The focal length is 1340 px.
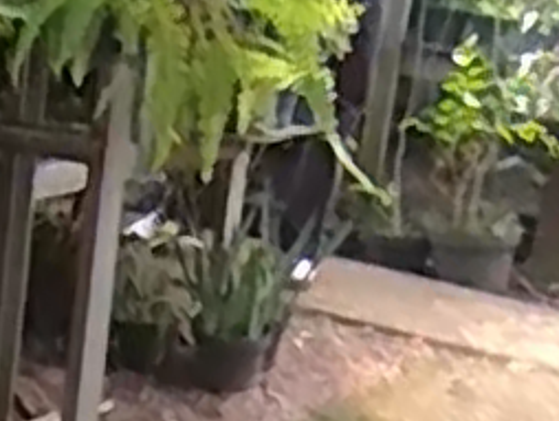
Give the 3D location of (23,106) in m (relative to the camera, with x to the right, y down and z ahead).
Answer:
(-0.410, -0.165, 2.126)

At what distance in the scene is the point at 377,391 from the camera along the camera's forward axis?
9.730 ft

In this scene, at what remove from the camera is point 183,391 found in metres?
2.785

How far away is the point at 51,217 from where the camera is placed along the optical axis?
2.484 meters

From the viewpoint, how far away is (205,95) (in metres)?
1.785

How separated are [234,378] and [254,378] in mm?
61

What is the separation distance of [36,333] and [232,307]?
1.740 feet

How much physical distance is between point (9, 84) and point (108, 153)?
0.705ft

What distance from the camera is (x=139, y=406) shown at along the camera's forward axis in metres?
2.577

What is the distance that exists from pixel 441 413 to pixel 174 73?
1390 mm

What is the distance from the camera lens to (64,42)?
1.626 metres

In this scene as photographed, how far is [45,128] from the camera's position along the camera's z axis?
7.226 feet

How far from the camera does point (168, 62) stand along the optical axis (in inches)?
64.68

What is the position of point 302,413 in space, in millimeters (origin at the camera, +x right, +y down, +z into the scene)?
(47, 419, 2799)

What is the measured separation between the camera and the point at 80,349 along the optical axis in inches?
97.30

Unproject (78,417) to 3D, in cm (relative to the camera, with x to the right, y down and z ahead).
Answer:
(-36.6, 37.5, 243.4)

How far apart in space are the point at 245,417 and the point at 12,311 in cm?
52.9
